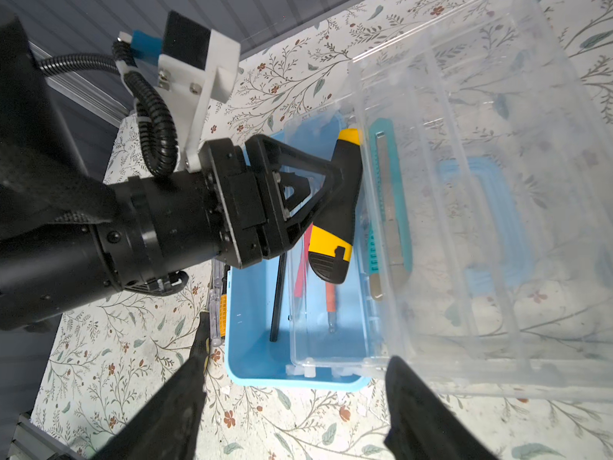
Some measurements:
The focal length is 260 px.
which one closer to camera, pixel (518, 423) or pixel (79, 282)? Pixel (79, 282).
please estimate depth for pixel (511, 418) 8.6 inches.
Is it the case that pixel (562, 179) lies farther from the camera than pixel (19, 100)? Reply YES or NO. YES.
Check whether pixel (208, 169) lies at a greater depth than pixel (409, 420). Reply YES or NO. YES.
